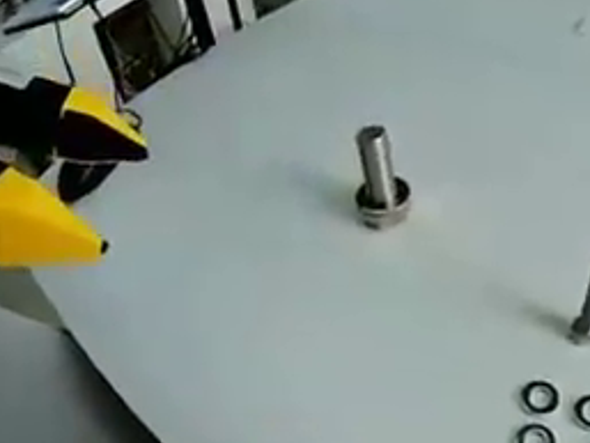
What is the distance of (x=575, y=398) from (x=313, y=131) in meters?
0.31

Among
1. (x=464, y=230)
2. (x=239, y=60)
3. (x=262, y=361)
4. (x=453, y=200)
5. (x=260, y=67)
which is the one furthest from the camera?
(x=239, y=60)

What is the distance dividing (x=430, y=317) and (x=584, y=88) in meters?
0.29

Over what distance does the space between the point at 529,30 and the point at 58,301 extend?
0.56 meters

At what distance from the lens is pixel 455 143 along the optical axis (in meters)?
0.37

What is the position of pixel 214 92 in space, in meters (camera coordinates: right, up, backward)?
(-0.101, 0.149, -0.556)

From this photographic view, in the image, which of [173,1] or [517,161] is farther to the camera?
[173,1]

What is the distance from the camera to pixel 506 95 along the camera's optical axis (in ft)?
1.32

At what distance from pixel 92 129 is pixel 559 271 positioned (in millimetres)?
262

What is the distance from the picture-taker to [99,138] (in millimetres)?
210

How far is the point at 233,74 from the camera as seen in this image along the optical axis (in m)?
0.58

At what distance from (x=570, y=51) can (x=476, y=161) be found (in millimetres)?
232

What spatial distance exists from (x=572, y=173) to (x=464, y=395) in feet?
0.63

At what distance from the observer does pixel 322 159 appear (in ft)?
1.30

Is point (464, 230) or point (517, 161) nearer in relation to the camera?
point (464, 230)

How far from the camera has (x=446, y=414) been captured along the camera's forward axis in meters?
0.22

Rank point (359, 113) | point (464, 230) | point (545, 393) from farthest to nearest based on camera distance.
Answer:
point (359, 113) → point (464, 230) → point (545, 393)

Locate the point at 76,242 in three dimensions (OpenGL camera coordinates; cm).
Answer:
(-7.6, -0.5, -15.5)

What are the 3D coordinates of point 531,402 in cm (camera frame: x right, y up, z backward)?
(11.1, -8.9, -20.3)

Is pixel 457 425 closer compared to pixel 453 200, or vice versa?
pixel 457 425

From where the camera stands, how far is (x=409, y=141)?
38.4 cm

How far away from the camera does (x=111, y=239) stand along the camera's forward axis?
40.6 centimetres

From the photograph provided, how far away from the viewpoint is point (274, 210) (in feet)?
1.20
